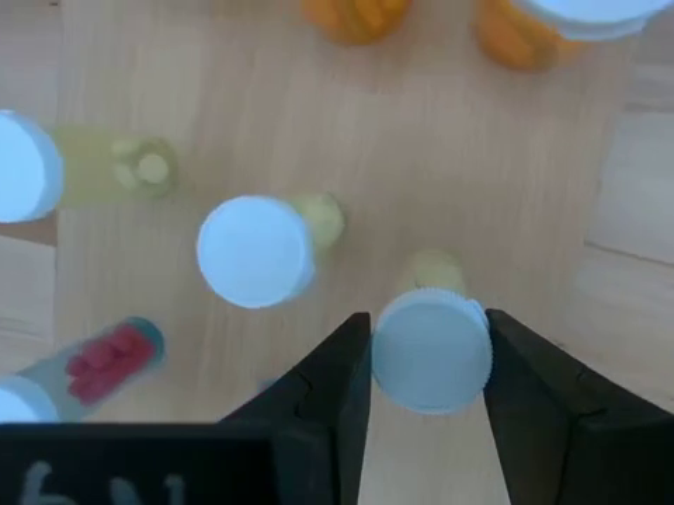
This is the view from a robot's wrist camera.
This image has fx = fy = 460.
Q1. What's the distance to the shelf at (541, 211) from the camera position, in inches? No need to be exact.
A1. Maybe 6 inches.

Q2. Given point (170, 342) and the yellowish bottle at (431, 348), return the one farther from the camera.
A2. Point (170, 342) lies farther out.

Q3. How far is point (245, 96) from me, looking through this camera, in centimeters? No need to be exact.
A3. 17 centimeters from the camera.

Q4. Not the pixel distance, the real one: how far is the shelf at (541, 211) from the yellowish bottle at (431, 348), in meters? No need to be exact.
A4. I get 0.09 meters.

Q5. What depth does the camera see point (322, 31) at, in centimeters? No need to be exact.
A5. That's 15 centimeters.

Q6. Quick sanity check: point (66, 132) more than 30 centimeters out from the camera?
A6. no

